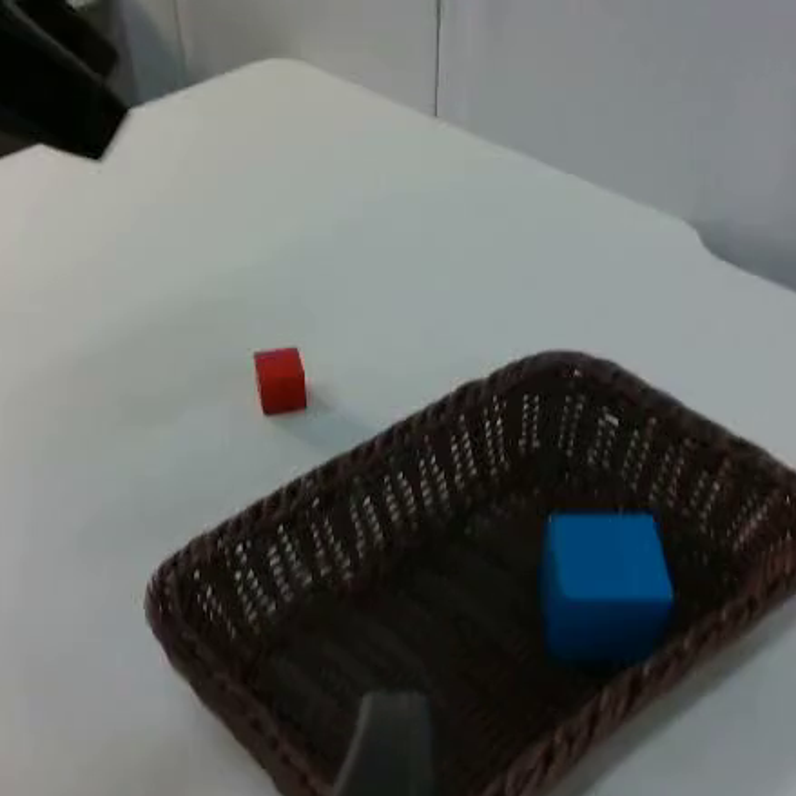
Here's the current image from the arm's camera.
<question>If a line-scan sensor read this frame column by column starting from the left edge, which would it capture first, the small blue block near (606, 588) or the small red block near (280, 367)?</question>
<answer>the small red block</answer>
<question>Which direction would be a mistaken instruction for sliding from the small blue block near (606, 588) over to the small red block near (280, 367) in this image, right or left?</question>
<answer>right</answer>
